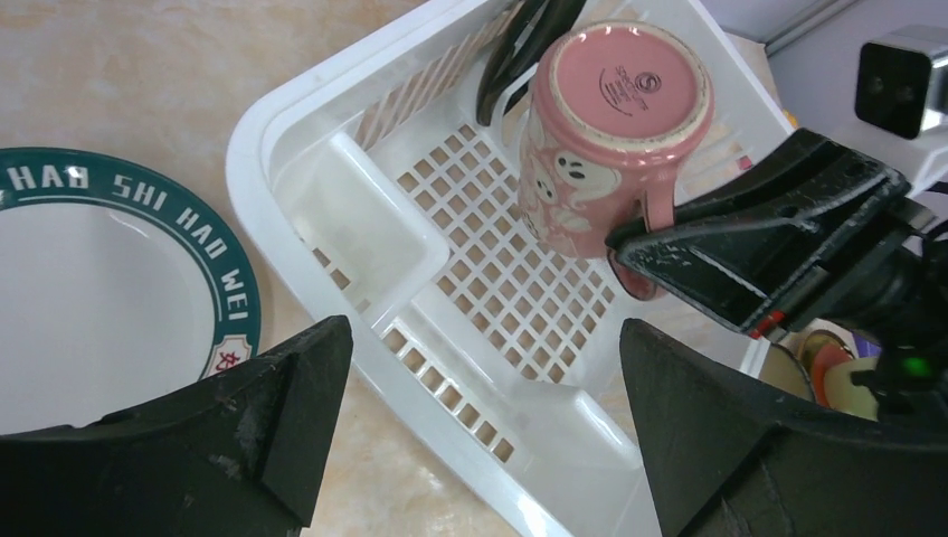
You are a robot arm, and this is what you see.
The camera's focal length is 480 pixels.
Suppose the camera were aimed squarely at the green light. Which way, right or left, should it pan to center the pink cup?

left

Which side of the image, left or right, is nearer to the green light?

right

